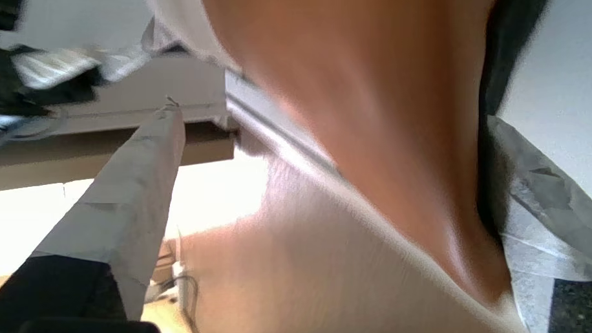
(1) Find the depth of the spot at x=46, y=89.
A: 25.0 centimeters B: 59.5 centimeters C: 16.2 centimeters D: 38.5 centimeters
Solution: D
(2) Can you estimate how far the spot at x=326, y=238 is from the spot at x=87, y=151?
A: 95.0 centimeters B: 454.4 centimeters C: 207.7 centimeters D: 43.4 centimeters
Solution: D
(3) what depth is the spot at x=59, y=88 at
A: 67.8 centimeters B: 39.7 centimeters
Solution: B
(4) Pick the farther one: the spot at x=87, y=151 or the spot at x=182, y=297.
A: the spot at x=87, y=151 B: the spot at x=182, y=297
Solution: B
